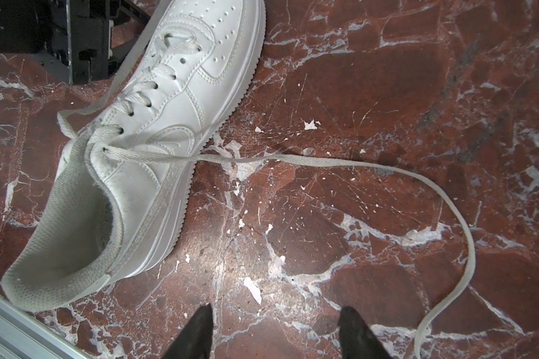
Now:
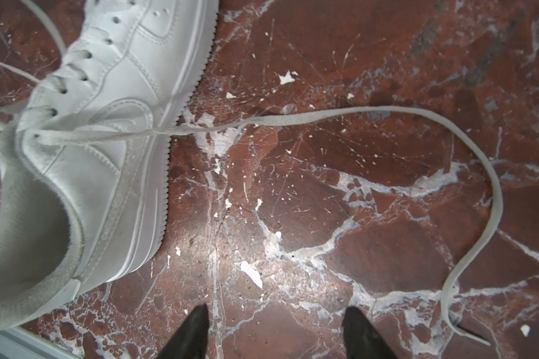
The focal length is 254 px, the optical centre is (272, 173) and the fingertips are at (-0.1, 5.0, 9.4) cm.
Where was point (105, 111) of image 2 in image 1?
[160, 134]
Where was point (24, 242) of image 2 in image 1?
[62, 234]
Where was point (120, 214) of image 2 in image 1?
[152, 222]
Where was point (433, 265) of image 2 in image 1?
[412, 307]
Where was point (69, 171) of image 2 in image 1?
[123, 182]
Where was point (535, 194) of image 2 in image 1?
[501, 261]
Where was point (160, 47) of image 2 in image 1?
[212, 86]
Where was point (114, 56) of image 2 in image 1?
[175, 89]
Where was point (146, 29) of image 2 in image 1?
[204, 70]
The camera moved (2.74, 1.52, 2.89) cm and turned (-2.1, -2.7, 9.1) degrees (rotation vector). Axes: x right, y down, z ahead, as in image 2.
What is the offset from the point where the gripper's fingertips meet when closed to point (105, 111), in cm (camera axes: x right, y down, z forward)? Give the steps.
Same point in image 1: (160, 134)
Lens distortion: small
Corrected for the turn = (160, 134) rotated by (2.1, 2.7, -9.1) degrees = (168, 142)
Shift in x = 168 - 105 = 63 px
Pixels from centre = 168 - 272 = -104 px
Depth = (focal length · move right - pixels from centre · move ahead) / shift = (254 · 2.74 - (-104) · 2.89) / 63 = (695.96 - (-300.56)) / 63 = 996.52 / 63 = 15.8 cm
Right of the camera ≈ -10.4 cm
Down from the camera ≈ -3.6 cm
From the fingertips = (right, down, depth) - fingertips = (-10.4, -3.6, 15.8) - (-0.1, 5.0, 9.4) = (-10.3, -8.6, 6.4) cm
Between the fingers? no
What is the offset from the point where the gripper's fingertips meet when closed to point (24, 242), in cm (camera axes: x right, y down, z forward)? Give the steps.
Same point in image 1: (62, 234)
Lens distortion: small
Corrected for the turn = (62, 234) rotated by (2.1, 2.7, -9.1) degrees = (94, 252)
Shift in x = 94 - 24 = 70 px
Pixels from centre = 94 - 272 = -178 px
Depth = (focal length · move right - pixels from centre · move ahead) / shift = (254 · 2.74 - (-178) · 2.89) / 70 = (695.96 - (-514.42)) / 70 = 1210.38 / 70 = 17.3 cm
Right of the camera ≈ -17.0 cm
Down from the camera ≈ 4.4 cm
From the fingertips = (right, down, depth) - fingertips = (-17.0, 4.4, 17.3) - (-0.1, 5.0, 9.4) = (-16.9, -0.6, 7.9) cm
Between the fingers? no
